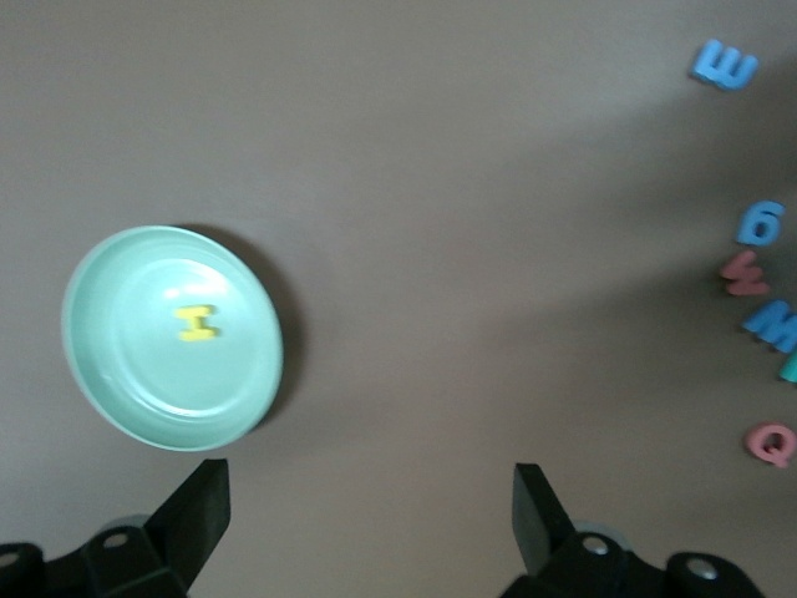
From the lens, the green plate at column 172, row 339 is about 0.433 m away.
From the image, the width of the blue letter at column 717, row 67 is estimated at 0.027 m.
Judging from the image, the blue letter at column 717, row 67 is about 0.041 m long.
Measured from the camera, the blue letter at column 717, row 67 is 0.346 m away.
